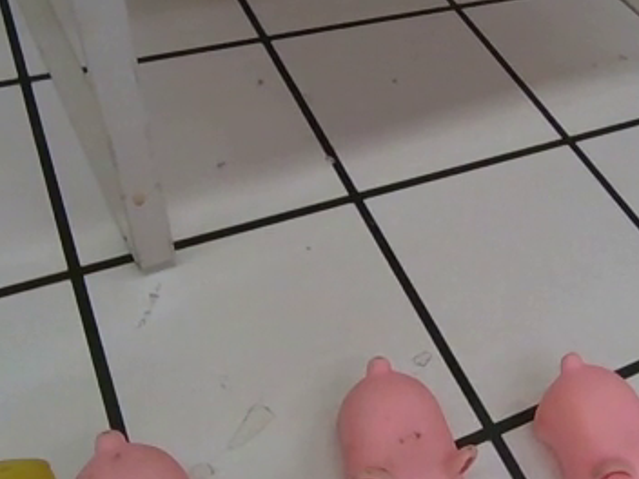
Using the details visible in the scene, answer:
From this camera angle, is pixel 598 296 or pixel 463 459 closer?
pixel 463 459

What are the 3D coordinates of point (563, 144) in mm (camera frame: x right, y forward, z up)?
(104, 295, 40)

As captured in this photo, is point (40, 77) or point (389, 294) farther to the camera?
point (40, 77)

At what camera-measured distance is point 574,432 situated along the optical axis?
0.628ft

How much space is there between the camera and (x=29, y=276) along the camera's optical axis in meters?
0.239

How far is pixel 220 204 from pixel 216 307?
0.044 m

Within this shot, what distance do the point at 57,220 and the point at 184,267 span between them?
4.8cm

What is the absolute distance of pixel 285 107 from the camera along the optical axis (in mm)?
297

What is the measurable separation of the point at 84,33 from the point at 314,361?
4.49 inches

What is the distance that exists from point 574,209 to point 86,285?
0.586 feet

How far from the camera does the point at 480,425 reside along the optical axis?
0.214m

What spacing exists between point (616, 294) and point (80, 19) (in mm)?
191

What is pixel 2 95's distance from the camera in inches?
11.45

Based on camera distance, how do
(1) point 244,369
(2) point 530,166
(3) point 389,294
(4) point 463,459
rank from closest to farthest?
(4) point 463,459, (1) point 244,369, (3) point 389,294, (2) point 530,166

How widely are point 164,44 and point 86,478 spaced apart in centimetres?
19.9

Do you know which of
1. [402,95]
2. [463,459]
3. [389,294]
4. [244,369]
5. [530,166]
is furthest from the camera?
[402,95]

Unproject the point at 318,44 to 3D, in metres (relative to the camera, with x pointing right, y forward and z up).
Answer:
(0.000, 0.326, 0.088)

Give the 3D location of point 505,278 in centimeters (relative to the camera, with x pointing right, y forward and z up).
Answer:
(6.6, 24.9, -1.4)

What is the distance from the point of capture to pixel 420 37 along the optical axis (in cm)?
33.4

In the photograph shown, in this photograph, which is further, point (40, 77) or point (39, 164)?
point (40, 77)

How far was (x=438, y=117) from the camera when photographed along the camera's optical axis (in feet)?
0.985

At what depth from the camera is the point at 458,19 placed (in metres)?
0.347

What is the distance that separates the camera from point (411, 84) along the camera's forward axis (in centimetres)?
31.3
